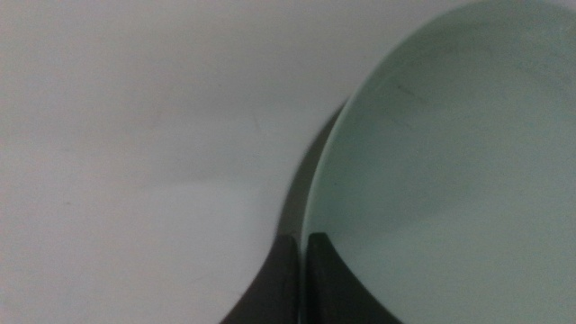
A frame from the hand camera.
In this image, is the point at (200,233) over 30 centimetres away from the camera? no
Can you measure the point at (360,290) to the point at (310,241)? 2.7 centimetres
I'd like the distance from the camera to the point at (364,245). 16.1 centimetres
